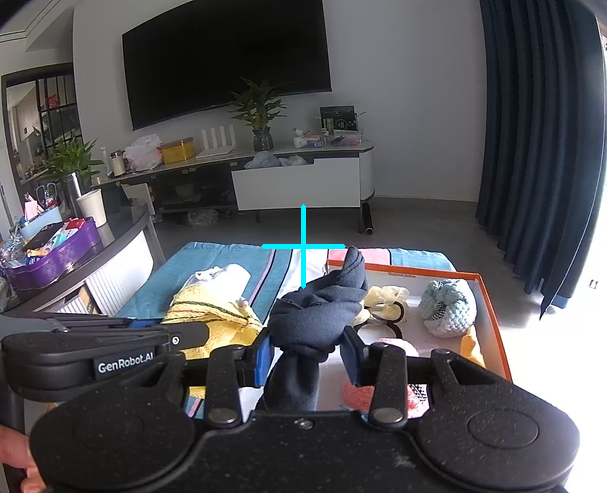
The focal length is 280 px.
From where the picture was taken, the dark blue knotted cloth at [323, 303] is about 13.4 cm away.
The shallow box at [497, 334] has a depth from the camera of 25.6 cm.
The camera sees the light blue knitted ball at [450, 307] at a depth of 28.8 cm.
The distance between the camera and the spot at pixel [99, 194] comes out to 66.3 cm.
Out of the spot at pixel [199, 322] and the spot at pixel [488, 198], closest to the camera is the spot at pixel [199, 322].
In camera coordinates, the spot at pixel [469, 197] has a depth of 151.2 cm.
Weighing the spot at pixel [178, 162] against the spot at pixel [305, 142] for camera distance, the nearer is the spot at pixel [305, 142].
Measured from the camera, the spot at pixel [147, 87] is 137.9 cm away.
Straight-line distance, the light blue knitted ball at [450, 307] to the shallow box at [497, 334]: 6.6 cm.
